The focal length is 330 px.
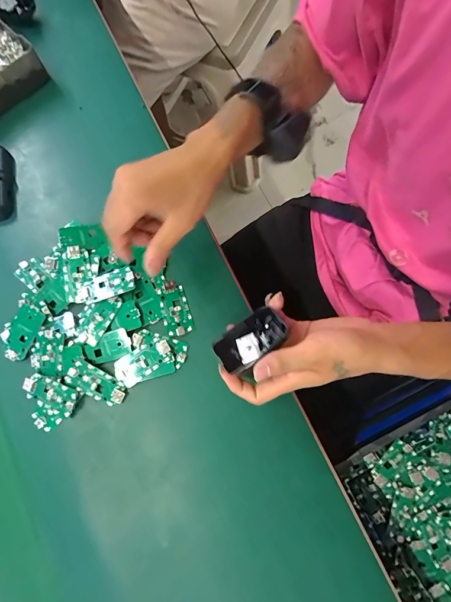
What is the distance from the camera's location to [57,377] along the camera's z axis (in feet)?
1.187

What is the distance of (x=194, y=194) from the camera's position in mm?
296

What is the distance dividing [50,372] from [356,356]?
0.317 m

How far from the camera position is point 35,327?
1.226 feet

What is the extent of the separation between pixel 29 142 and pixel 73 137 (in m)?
0.057

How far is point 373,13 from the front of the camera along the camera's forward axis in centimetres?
27.3

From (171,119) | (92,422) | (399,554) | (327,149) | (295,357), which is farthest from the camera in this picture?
(171,119)

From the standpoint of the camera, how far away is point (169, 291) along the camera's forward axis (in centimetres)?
38.3

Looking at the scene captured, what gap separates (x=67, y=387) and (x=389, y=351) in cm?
32.3

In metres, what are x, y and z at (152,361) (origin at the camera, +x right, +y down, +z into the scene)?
(-0.080, 0.066, 0.362)

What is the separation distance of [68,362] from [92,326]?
4.5 centimetres

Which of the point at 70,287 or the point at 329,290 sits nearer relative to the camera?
the point at 70,287

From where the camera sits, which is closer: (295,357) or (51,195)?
(295,357)

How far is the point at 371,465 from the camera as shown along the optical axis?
1.396ft

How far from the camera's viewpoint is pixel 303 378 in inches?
11.48

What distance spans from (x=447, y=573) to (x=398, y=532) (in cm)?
6.3

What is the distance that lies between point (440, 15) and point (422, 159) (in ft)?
0.330

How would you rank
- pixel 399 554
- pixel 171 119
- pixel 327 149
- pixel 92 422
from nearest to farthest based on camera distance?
1. pixel 92 422
2. pixel 399 554
3. pixel 327 149
4. pixel 171 119

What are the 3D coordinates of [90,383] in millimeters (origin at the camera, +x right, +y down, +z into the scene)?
(-147, 89, 357)

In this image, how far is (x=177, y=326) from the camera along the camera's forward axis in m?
0.373

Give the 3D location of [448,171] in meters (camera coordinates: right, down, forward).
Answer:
(0.178, -0.103, 0.263)

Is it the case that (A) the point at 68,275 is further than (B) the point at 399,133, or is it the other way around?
(A) the point at 68,275

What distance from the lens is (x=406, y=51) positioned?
0.246m
